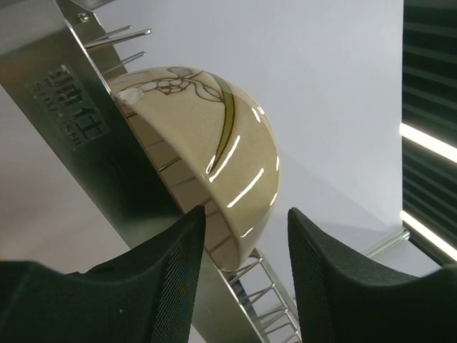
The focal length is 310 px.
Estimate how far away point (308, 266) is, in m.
0.098
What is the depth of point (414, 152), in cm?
243.7
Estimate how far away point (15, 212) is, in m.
0.538
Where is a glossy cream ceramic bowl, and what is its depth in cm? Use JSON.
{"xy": [199, 125], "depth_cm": 12.0}
